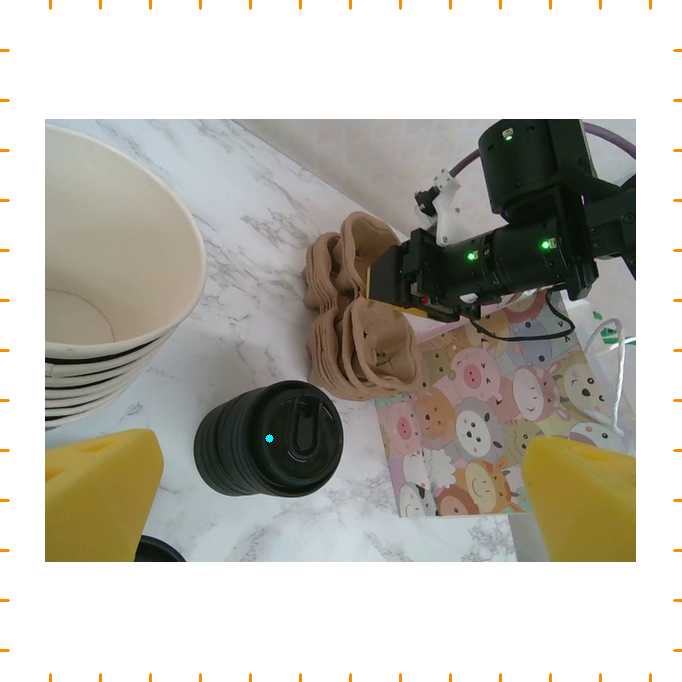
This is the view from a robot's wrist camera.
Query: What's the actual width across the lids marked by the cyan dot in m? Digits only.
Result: 0.079
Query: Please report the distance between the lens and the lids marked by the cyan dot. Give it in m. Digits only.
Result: 0.258
